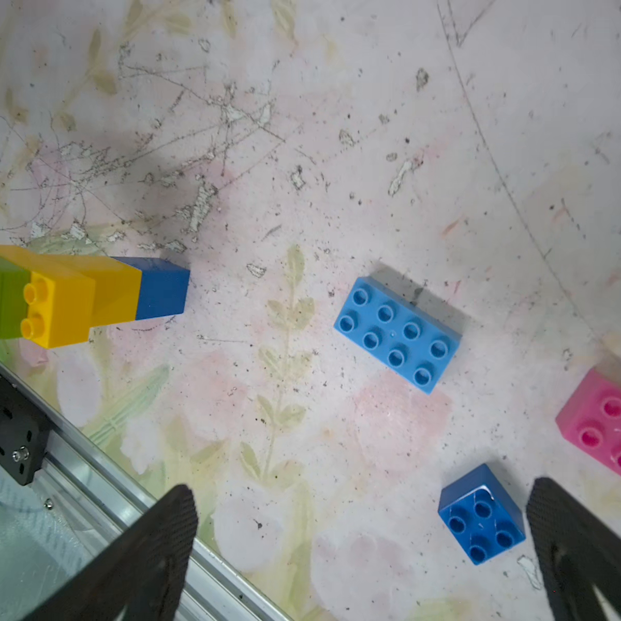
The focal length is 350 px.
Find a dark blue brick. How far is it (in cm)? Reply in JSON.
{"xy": [477, 509], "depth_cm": 17.7}
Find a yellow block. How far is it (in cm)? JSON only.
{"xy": [60, 290], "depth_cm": 16.5}
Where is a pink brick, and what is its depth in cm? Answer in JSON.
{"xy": [616, 428], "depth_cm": 15.6}
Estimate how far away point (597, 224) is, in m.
0.17
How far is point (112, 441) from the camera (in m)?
0.30
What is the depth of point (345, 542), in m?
0.23
